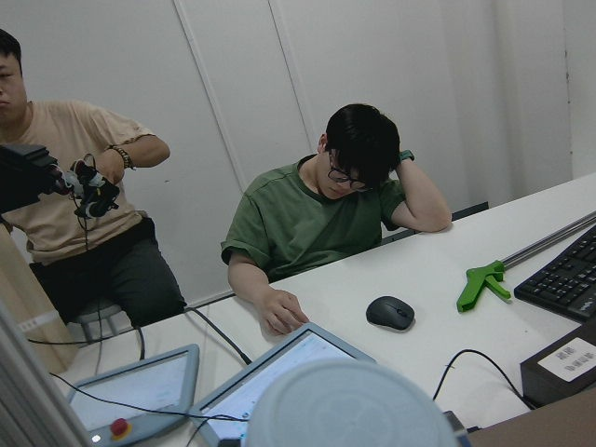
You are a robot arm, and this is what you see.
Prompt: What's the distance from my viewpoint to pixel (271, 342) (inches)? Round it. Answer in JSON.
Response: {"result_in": 37}

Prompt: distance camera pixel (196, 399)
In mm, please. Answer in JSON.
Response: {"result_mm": 846}

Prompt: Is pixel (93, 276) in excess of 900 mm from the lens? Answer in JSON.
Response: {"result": true}

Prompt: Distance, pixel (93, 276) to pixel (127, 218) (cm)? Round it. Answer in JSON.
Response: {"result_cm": 24}

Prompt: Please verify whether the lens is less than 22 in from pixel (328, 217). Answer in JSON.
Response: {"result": false}

